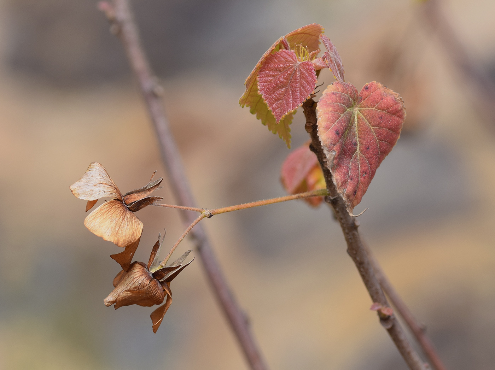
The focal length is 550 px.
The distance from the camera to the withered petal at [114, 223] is 0.133 metres.
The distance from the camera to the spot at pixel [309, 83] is 0.133 metres.
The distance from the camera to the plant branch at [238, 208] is 0.139 metres.
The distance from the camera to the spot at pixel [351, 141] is 0.135 metres.
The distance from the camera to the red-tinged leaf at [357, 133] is 0.136 metres.
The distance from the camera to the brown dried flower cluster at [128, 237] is 0.133 metres.
